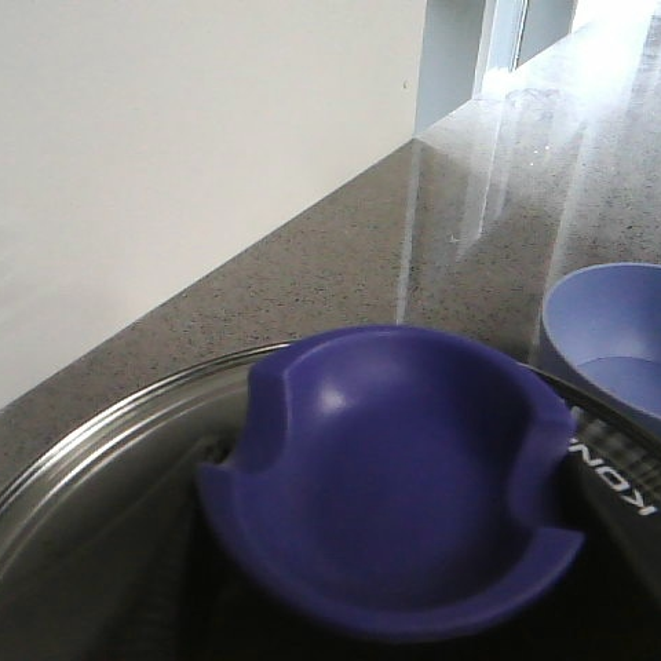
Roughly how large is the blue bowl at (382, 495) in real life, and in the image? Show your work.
Physical span ≈ 5.5 cm
Opposite edges: (249, 401), (565, 570)
Span in the image = √((565 − 249)² + (570 − 401)²) = 358 px
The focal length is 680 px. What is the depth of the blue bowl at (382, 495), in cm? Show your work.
Depth = focal length × physical span / span in the image = 680 × 5.5 / 358 = 10.4 cm
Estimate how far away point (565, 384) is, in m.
0.182
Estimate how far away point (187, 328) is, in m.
0.428
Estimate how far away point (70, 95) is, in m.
0.345
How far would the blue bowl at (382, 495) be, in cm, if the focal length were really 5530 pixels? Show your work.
Depth = focal length × physical span / span in the image = 5530 × 5.5 / 358 = 85.0 cm
